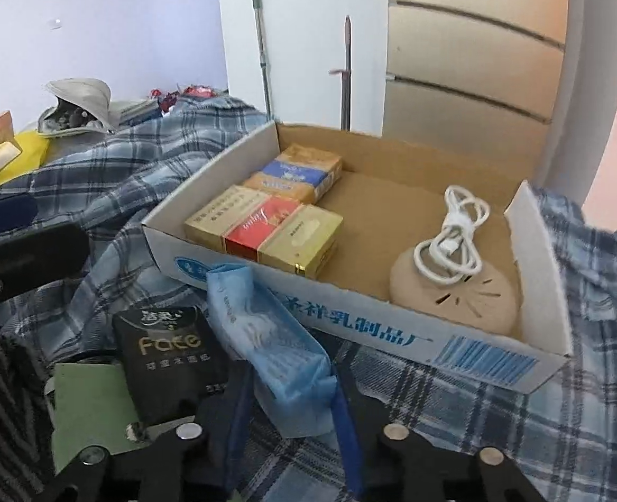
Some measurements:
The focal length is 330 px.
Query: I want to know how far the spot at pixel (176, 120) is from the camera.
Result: 341 millimetres
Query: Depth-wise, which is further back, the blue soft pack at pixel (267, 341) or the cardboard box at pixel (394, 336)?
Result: the cardboard box
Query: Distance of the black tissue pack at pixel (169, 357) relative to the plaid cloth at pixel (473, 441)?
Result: 147 millimetres
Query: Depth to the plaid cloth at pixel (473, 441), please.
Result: 122 millimetres
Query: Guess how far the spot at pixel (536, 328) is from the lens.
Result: 154 millimetres
